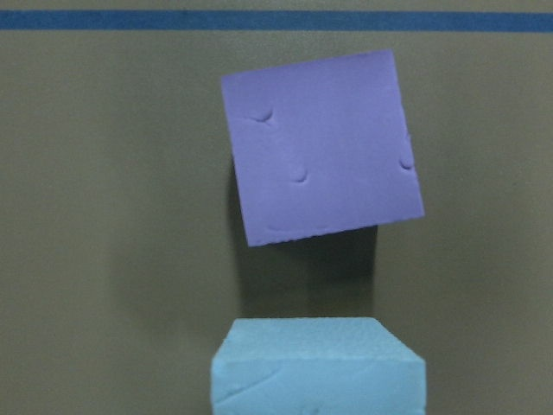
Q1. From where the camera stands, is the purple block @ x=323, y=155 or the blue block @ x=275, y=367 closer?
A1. the blue block

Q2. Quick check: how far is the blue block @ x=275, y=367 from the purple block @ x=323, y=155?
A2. 2.7 inches

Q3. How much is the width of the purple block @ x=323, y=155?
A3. 2.4 inches

